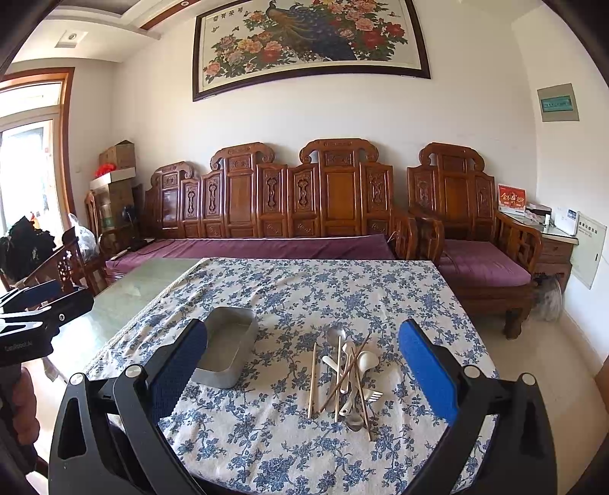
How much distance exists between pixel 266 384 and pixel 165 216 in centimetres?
191.1

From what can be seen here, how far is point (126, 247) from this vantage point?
62.79 inches

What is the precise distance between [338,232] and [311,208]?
238 mm

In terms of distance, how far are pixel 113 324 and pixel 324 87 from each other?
1753 mm

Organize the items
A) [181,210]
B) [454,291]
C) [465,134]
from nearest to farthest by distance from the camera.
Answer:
[454,291], [465,134], [181,210]

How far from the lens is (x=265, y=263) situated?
0.930 m

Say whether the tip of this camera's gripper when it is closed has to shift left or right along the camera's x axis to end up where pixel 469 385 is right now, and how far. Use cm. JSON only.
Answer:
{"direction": "right", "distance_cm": 5.5}

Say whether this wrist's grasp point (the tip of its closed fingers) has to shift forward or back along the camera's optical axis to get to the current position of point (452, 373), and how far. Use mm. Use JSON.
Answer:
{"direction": "back", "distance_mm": 65}

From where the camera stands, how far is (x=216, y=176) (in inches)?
64.26

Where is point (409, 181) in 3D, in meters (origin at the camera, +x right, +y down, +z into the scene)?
(0.699, -0.494, 1.370)

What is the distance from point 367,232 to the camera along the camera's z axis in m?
1.483

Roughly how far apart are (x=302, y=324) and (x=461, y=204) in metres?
1.394

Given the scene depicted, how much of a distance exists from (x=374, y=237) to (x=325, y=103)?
972mm

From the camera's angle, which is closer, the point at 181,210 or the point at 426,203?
the point at 426,203

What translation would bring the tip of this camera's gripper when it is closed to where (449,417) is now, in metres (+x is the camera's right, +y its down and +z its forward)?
(0.047, 0.016, -0.077)

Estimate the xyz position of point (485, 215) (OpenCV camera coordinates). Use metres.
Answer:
(1.272, -0.292, 1.253)

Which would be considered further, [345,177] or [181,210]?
[181,210]

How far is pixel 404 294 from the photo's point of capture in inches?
26.00

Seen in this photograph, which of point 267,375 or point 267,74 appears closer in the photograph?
point 267,375

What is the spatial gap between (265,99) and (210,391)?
1734 mm

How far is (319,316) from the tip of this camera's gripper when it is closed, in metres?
0.488

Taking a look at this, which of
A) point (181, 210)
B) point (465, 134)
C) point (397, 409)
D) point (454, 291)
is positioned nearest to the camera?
point (397, 409)

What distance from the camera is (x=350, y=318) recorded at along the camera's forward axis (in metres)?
0.582

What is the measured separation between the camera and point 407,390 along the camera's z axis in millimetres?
355

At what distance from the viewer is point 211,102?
1462 mm

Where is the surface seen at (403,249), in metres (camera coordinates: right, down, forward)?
(0.483, -0.039, 1.060)

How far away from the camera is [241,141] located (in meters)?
1.548
